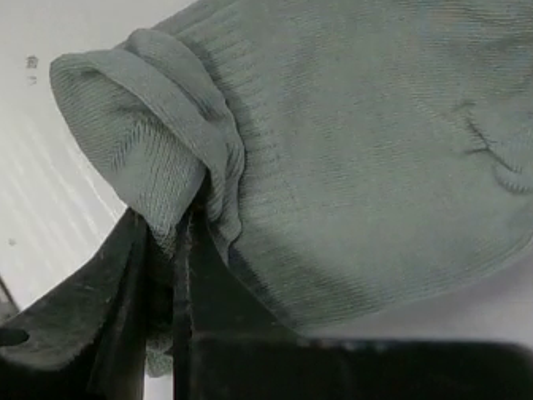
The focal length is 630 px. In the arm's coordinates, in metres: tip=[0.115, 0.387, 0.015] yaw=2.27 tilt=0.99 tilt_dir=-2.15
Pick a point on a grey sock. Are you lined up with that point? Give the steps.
Grey sock: pixel (414, 102)
Spot straight below the gripper: (180, 221)
Offset right in the picture ≈ 0.056 m
Offset up in the picture ≈ 0.026 m
Picture right, in the arm's axes = (cos(yaw), sin(yaw)) = (cos(2.27), sin(2.27)) = (-0.644, 0.765)
Picture up, in the arm's axes = (-sin(yaw), cos(yaw)) = (-0.765, -0.644)
Move = offset right × picture right + offset up × picture up = 0.056 × (-0.644, 0.765) + 0.026 × (-0.765, -0.644) = (-0.056, 0.026) m
New position = tip + move = (0.115, 0.387) + (-0.056, 0.026) = (0.059, 0.413) m
Length of the move = √((-0.056)² + 0.026²) = 0.062 m
Lined up (within 0.02 m)? 0.062 ≥ 0.02, so no
